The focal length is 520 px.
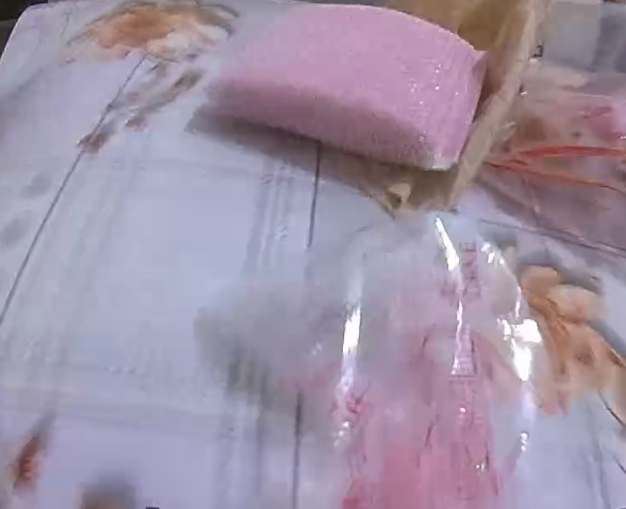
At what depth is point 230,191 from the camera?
7.88 inches

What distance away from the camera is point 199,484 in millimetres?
125

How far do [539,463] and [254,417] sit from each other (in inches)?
3.64

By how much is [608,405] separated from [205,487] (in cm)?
14.6

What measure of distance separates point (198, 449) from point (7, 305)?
0.281 feet

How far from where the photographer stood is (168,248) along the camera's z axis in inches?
6.95

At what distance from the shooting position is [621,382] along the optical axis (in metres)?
0.172

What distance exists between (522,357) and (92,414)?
0.144 metres

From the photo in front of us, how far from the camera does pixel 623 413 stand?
0.162 meters

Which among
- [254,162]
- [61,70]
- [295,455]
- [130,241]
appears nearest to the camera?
[295,455]

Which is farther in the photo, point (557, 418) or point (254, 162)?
point (254, 162)

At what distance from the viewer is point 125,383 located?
5.53 inches

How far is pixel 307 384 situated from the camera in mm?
149

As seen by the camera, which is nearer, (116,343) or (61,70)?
(116,343)

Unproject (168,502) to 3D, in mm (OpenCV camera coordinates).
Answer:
(-40, 62, 120)

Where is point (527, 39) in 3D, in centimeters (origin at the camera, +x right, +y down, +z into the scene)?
(9.6, -10.9, 21.8)

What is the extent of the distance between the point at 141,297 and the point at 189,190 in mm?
53

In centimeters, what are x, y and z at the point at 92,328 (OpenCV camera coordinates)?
(-7.0, 2.0, 15.2)

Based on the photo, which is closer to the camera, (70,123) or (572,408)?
(572,408)

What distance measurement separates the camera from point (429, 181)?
0.218m

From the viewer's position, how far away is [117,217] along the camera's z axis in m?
0.184

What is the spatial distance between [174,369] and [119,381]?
1.7 centimetres

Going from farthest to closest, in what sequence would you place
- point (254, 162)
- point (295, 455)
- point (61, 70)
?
1. point (61, 70)
2. point (254, 162)
3. point (295, 455)
